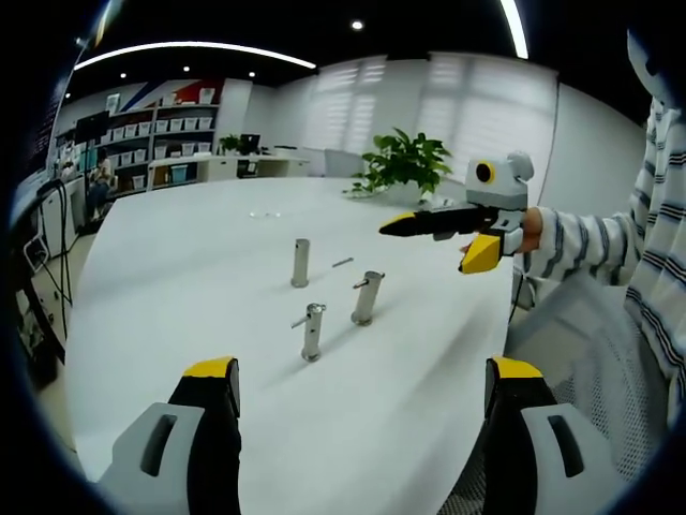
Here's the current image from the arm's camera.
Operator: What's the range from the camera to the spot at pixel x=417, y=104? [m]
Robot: 2.332
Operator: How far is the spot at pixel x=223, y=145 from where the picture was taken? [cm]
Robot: 255.9
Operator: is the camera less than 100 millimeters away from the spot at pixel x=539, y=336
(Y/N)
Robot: N
